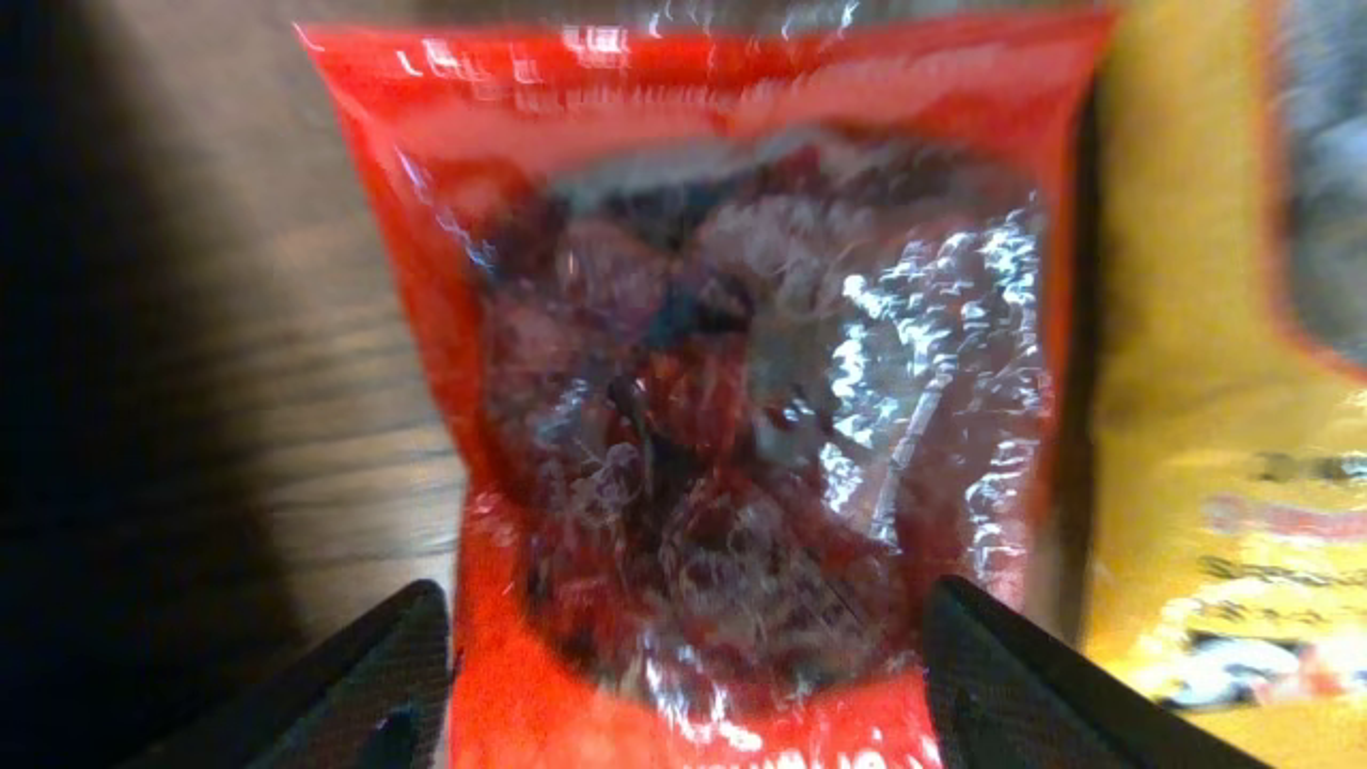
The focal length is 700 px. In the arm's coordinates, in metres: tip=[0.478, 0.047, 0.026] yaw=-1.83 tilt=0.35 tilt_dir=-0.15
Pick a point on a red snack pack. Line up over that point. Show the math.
Red snack pack: pixel (729, 231)
Where the gripper would land: (675, 635)
Offset right in the image ≈ 0.005 m
Offset up in the image ≈ 0.054 m
Image right, in the arm's axes = (cos(yaw), sin(yaw)) = (cos(-1.83), sin(-1.83)) = (-0.256, -0.967)
Image up, in the arm's axes = (-sin(yaw), cos(yaw)) = (0.967, -0.256)
Move = offset right × image right + offset up × image up = 0.005 × (-0.256, -0.967) + 0.054 × (0.967, -0.256) = (0.051, -0.019) m
New position = tip + move = (0.478, 0.047) + (0.051, -0.019) = (0.529, 0.028) m
Distance to move = √(0.051² + (-0.019)²) = 0.054 m
Lined up already (within 0.02 m)? 0.054 ≥ 0.02, so no
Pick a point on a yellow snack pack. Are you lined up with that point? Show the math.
Yellow snack pack: pixel (1227, 611)
Where the gripper would land: (675, 635)
Offset right in the image ≈ 0.081 m
Offset up in the image ≈ 0.001 m
Image right, in the arm's axes = (cos(yaw), sin(yaw)) = (cos(-1.83), sin(-1.83)) = (-0.256, -0.967)
Image up, in the arm's axes = (-sin(yaw), cos(yaw)) = (0.967, -0.256)
Move = offset right × image right + offset up × image up = 0.081 × (-0.256, -0.967) + 0.001 × (0.967, -0.256) = (-0.020, -0.079) m
New position = tip + move = (0.478, 0.047) + (-0.020, -0.079) = (0.458, -0.032) m
Distance to move = √((-0.020)² + (-0.079)²) = 0.081 m
Lined up (within 0.02 m)? 0.081 ≥ 0.02, so no
